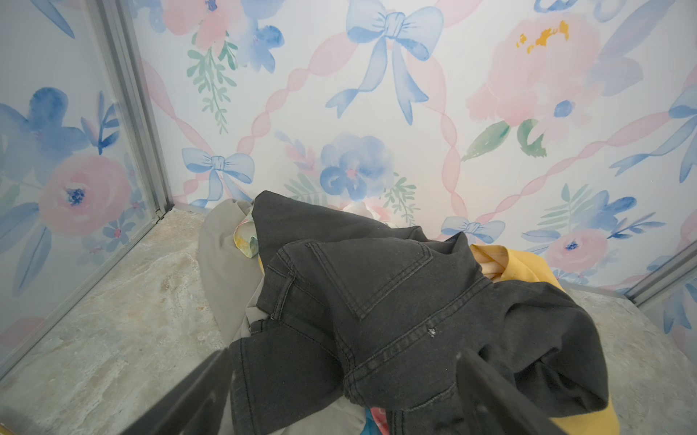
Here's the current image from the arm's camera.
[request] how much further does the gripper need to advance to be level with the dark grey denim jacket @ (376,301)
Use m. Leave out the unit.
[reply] 0.124
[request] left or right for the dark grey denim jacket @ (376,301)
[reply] right
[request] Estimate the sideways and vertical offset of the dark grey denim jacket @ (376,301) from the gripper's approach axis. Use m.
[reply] 0.036 to the right and 0.088 down
